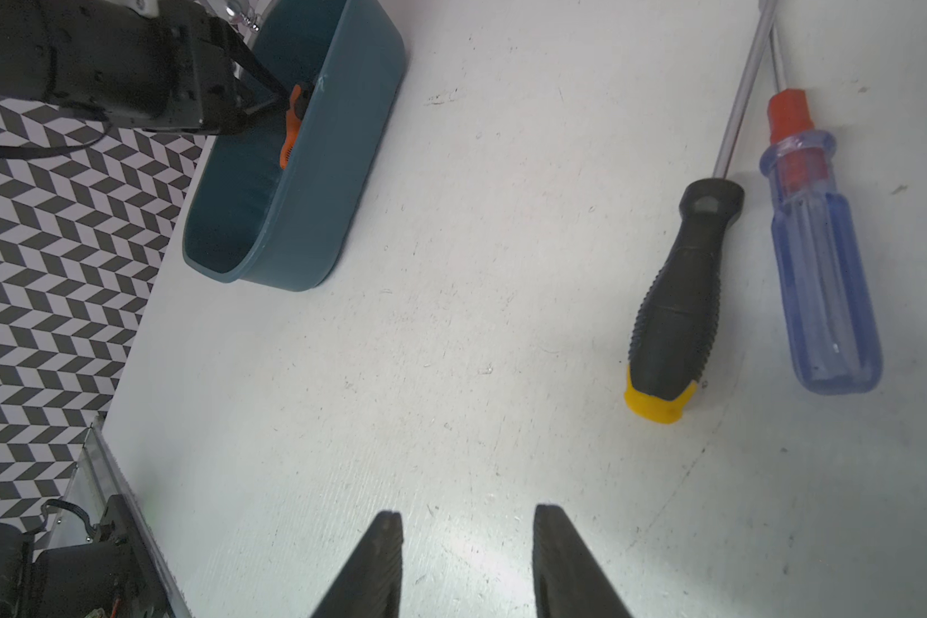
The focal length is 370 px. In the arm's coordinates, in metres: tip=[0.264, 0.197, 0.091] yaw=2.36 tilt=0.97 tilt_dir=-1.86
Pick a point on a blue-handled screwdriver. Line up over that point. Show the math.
Blue-handled screwdriver: at (820, 282)
Spot straight below the gripper: (562, 494)
Gap right in the image ≈ 0.092 m
Gap up in the image ≈ 0.062 m
Image right, in the arm's axes = (cos(yaw), sin(yaw)) = (cos(2.36), sin(2.36)) = (-0.710, 0.704)
Image up, in the arm's axes = (-sin(yaw), cos(yaw)) = (-0.704, -0.710)
Move = gap right * image right + gap up * image up = 0.092 * (-0.710, 0.704) + 0.062 * (-0.704, -0.710) = (-0.109, 0.021) m
New position = tip + move = (0.264, 0.197) + (-0.109, 0.021) = (0.155, 0.218) m
Length of the move = sqrt((-0.109)^2 + 0.021^2) = 0.111 m
Lined up before moving (within 0.02 m)? 0.111 >= 0.02, so no
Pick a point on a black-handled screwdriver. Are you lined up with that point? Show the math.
Black-handled screwdriver: at (673, 297)
Spot straight below the gripper: (562, 494)
Gap right in the image ≈ 0.053 m
Gap up in the image ≈ 0.064 m
Image right, in the arm's axes = (cos(yaw), sin(yaw)) = (cos(2.36), sin(2.36)) = (-0.710, 0.704)
Image up, in the arm's axes = (-sin(yaw), cos(yaw)) = (-0.704, -0.710)
Move = gap right * image right + gap up * image up = 0.053 * (-0.710, 0.704) + 0.064 * (-0.704, -0.710) = (-0.083, -0.008) m
New position = tip + move = (0.264, 0.197) + (-0.083, -0.008) = (0.181, 0.189) m
Length of the move = sqrt((-0.083)^2 + (-0.008)^2) = 0.083 m
Lined up (within 0.02 m)? 0.083 >= 0.02, so no
